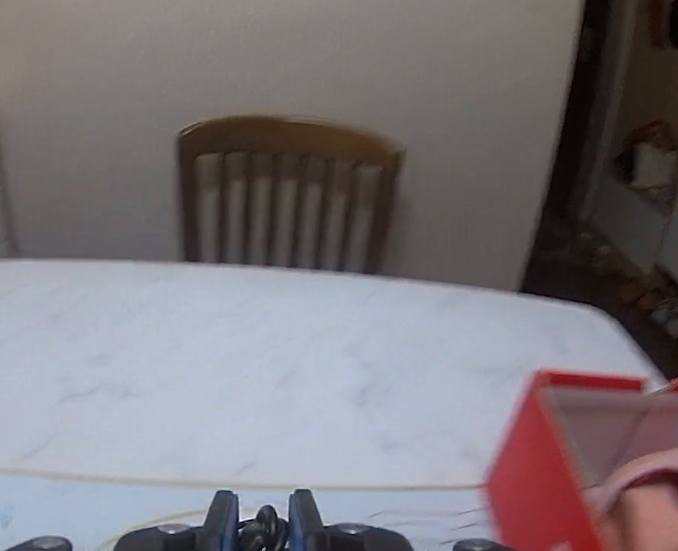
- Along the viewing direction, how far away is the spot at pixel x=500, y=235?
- Its depth is about 56.2 inches.
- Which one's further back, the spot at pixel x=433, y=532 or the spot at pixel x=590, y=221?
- I think the spot at pixel x=590, y=221.
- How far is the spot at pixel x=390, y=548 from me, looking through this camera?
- The depth is 3.7 inches.
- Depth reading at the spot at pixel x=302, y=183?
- Around 47.9 inches.
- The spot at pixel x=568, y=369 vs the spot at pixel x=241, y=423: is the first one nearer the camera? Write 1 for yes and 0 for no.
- 0
